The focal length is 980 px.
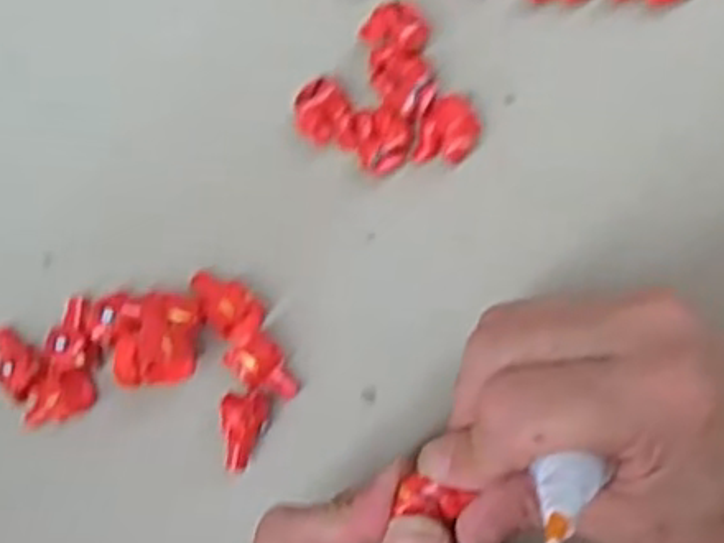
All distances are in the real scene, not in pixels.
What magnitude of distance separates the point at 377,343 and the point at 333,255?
0.107ft

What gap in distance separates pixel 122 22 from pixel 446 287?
0.140 meters

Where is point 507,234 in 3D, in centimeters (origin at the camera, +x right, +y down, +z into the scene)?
(4.7, -1.2, 30.9)

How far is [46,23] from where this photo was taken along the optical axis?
13.87 inches

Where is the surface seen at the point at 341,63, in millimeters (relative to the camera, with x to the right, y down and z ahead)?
(-5, -68, 329)

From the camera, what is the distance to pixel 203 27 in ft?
1.119

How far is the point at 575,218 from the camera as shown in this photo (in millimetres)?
304

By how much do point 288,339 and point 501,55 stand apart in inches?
4.61

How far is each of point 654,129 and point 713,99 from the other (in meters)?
0.020

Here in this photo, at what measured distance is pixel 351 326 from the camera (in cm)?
32.8

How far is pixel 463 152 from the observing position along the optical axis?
0.310 m

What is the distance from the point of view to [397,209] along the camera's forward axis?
325mm

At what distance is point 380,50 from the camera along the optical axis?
319 millimetres

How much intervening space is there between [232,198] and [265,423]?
0.252 ft

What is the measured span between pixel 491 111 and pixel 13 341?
18.3 centimetres

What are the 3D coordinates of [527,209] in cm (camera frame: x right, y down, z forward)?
(5.4, -2.0, 31.0)

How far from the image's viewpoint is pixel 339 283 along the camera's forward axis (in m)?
0.330

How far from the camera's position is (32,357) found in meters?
0.348
